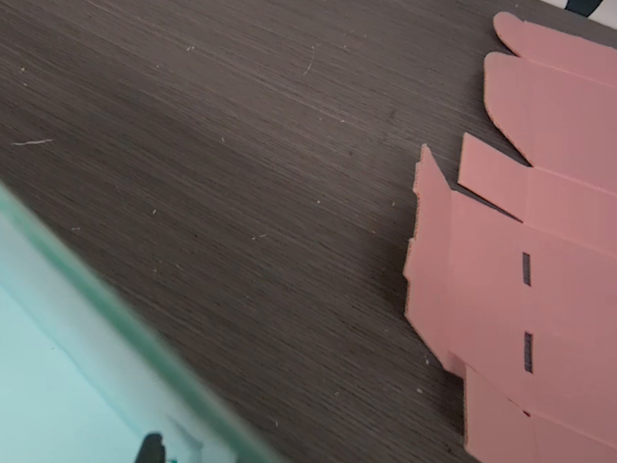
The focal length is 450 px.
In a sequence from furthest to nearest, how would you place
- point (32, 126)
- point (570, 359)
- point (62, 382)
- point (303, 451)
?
point (570, 359) > point (32, 126) > point (303, 451) > point (62, 382)

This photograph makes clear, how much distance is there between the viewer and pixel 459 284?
0.862ft

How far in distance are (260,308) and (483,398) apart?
0.100 metres

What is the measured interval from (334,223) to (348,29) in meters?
0.159

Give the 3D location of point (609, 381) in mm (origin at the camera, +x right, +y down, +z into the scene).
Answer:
(137, 65, 269)

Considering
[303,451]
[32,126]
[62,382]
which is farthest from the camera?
[32,126]

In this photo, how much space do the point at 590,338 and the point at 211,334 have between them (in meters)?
0.192

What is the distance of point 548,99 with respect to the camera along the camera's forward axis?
35.4 cm

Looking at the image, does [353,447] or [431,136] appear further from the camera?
[431,136]

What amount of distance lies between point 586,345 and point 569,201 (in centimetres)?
8.3

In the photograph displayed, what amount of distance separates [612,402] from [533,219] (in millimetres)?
91

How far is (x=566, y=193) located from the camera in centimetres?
31.7

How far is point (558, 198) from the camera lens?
0.314 m

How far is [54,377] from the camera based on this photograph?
17.9 cm

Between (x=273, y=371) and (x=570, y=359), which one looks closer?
(x=273, y=371)

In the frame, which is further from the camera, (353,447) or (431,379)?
(431,379)

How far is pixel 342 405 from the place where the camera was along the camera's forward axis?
0.222 metres

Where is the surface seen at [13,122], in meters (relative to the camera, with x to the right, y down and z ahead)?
(-0.173, -0.060, 0.230)

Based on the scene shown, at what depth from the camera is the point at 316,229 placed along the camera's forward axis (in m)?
0.260

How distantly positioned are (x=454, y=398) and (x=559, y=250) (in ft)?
0.361

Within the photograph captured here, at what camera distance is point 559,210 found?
0.311 metres

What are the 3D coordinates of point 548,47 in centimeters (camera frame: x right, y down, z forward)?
(16.9, -13.0, 38.4)

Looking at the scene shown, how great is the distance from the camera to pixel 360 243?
26.4cm
